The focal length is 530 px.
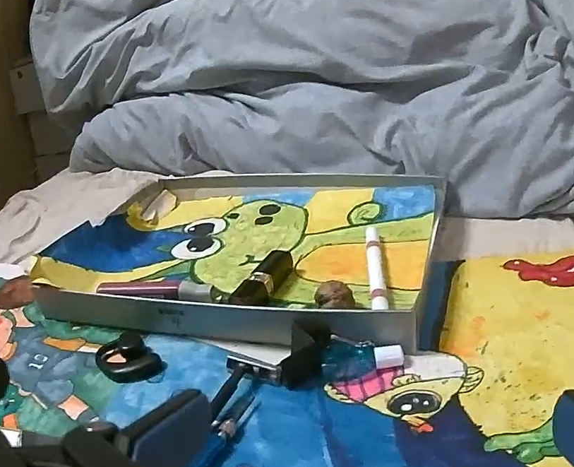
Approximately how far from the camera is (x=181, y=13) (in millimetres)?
796

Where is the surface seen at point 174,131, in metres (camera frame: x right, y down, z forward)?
(-0.156, -0.140, 0.698)

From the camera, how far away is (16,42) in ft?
4.328

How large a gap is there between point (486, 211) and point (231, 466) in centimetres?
37.7

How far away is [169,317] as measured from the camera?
0.403 meters

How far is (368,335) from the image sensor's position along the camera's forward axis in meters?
0.354

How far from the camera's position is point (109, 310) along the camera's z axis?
426 mm

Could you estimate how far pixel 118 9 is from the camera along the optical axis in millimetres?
880

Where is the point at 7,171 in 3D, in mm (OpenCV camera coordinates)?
(-806, -190, 1336)

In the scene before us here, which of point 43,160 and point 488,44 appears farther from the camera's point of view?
point 43,160

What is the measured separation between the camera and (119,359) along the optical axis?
38.6 centimetres

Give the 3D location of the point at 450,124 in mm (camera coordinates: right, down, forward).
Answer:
(182, -127, 569)

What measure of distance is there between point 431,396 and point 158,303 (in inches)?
8.61

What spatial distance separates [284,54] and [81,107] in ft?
1.402

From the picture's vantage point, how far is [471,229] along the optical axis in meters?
0.517

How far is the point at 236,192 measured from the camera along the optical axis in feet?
2.082

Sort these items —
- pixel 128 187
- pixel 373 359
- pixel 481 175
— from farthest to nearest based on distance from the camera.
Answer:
1. pixel 128 187
2. pixel 481 175
3. pixel 373 359

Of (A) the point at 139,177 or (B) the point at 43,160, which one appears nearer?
(A) the point at 139,177

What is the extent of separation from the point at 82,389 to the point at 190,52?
21.36 inches

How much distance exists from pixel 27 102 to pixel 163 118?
0.858m

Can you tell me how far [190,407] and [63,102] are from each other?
0.914 m

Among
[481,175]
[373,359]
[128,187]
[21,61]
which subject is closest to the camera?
[373,359]

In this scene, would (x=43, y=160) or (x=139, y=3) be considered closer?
(x=139, y=3)
